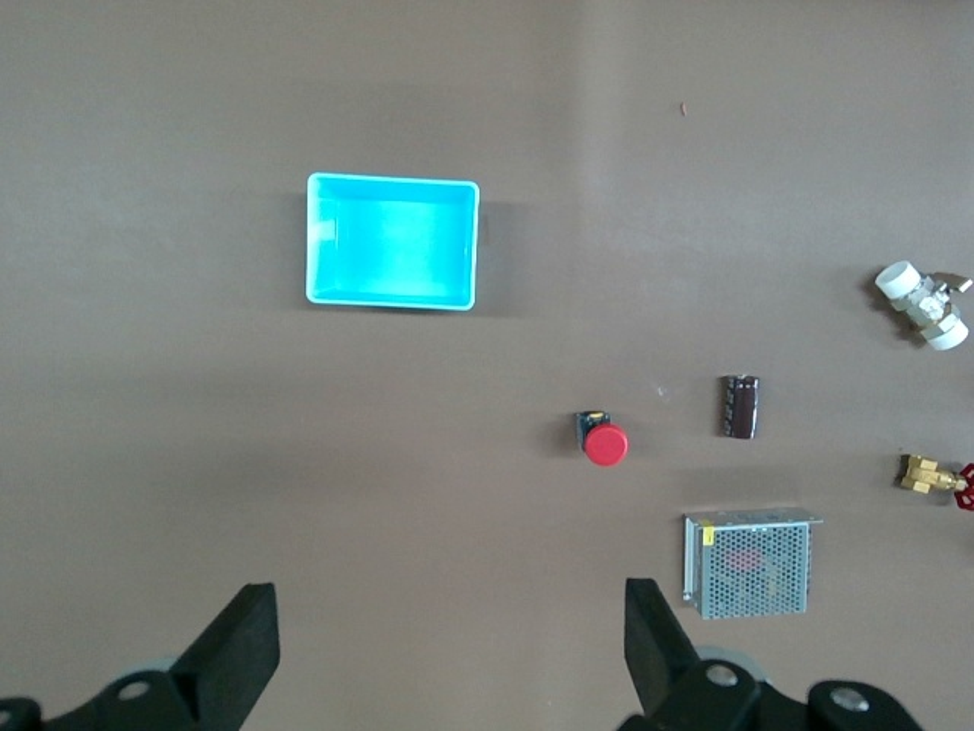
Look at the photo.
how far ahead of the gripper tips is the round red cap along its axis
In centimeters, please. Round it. 37 centimeters
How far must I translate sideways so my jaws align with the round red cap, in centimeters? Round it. Right 11 centimeters
